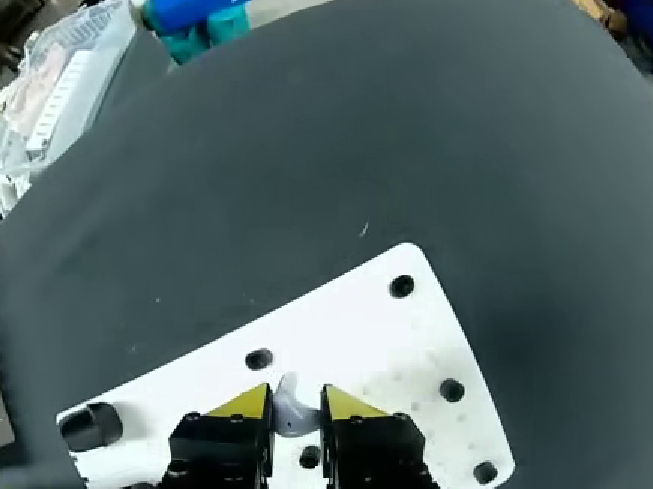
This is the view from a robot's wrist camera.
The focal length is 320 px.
Comparing point (312, 332) with point (24, 272), the object at greater depth is point (24, 272).
From the lens, point (309, 309) is about 16.0 cm away.
Of point (69, 195) and point (296, 357), the camera is closer to point (296, 357).
Point (312, 332) and point (466, 194) sit about 11.8 cm from each other.
